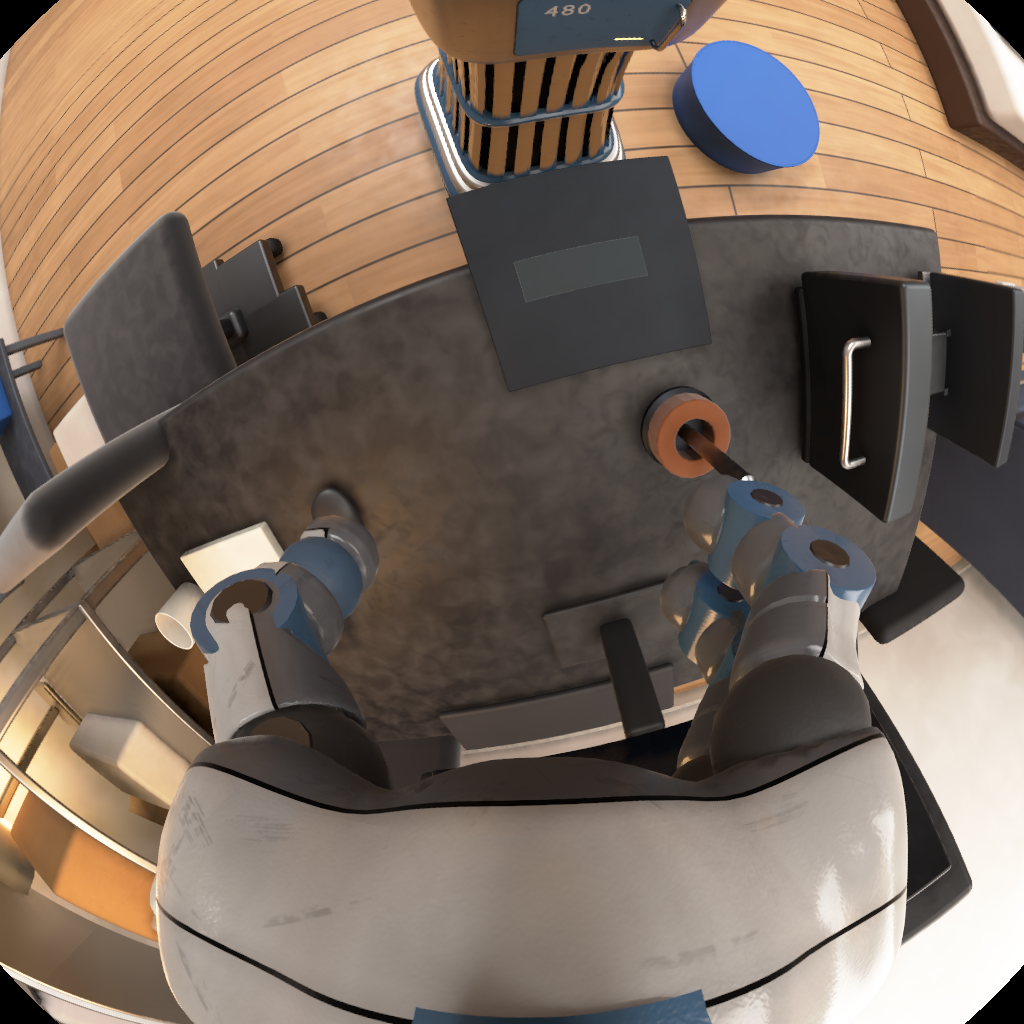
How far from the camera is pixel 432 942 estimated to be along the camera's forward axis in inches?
0.68

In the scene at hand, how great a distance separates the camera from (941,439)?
0.830 meters

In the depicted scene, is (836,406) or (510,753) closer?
(836,406)

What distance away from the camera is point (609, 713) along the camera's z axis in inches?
30.26

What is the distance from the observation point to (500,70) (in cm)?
33.5

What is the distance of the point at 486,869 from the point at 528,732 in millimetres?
889

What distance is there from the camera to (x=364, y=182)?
33.75 inches

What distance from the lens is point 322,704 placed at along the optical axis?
0.187 ft

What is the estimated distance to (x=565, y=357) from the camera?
445 mm

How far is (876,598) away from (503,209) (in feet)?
3.549

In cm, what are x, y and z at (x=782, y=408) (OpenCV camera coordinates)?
(38.1, -14.6, 48.2)

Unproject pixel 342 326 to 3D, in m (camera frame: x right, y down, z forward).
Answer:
(-0.199, -0.217, 0.422)

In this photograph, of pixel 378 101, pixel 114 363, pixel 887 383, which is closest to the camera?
pixel 887 383

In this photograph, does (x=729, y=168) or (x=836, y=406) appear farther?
(x=729, y=168)

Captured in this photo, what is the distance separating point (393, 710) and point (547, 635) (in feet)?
1.289

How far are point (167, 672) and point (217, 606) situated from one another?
134.1cm

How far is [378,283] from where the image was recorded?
1018 mm

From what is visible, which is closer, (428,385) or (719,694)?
(719,694)

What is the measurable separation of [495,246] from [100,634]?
1055 millimetres

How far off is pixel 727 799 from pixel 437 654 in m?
0.710

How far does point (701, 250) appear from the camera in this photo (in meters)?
0.384

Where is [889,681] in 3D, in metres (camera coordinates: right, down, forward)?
(2.108, 0.946, 1.471)

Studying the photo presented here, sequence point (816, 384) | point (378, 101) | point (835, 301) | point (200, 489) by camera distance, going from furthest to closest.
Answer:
point (378, 101), point (200, 489), point (816, 384), point (835, 301)
